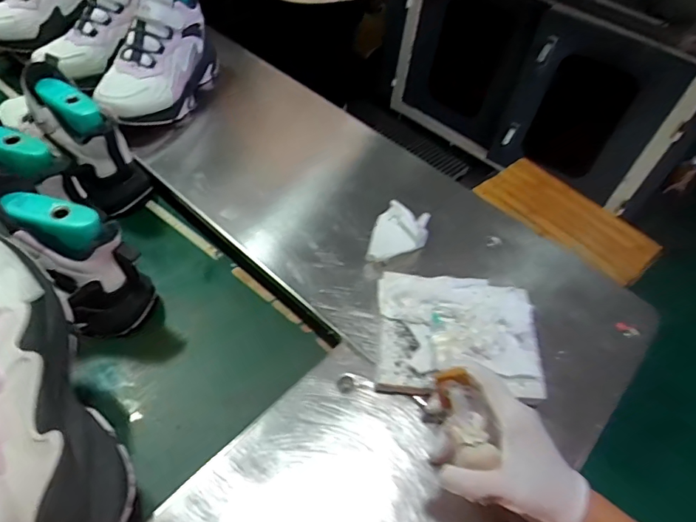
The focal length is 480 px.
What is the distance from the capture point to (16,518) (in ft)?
0.896

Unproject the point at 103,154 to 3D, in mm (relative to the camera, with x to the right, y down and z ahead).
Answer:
(-282, -123, 552)

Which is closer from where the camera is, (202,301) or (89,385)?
(89,385)

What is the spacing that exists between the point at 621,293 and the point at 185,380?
19.69 inches

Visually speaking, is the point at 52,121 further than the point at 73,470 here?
Yes

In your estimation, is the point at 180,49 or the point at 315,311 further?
the point at 180,49

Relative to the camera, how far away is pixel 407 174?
64.6 centimetres

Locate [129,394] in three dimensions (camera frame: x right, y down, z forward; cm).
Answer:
(-20.9, 12.8, 45.9)

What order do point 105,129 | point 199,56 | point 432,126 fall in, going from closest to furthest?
point 105,129
point 199,56
point 432,126

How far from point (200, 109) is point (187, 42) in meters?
0.102

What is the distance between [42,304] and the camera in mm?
369

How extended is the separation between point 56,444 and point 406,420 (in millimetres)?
275

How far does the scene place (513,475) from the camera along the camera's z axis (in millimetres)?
350

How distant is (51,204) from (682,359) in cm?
58.7

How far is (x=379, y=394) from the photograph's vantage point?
0.448m

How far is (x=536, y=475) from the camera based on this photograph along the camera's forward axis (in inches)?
14.09

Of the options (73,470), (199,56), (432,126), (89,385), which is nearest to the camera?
(73,470)

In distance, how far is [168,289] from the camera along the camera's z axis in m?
0.548

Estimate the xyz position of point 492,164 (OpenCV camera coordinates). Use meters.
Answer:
(0.527, -0.352, 1.748)

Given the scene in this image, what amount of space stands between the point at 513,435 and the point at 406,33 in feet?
5.351

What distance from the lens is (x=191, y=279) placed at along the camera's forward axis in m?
0.559

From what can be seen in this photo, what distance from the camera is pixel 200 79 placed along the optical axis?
72.4cm

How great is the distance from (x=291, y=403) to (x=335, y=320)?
0.100 m
